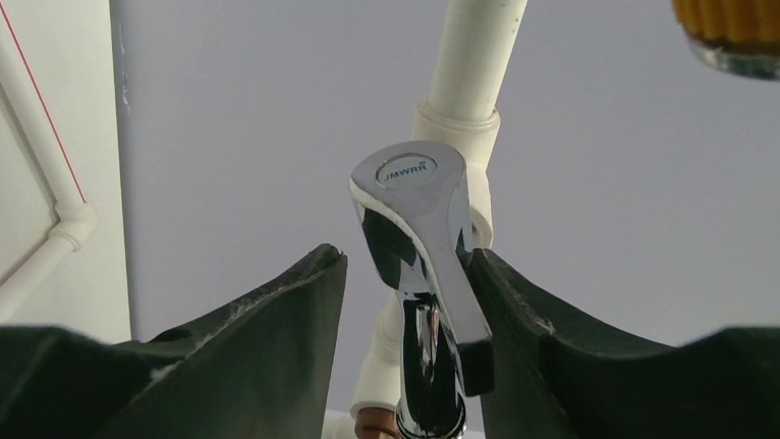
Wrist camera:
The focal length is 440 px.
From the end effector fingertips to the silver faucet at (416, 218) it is 5 cm.
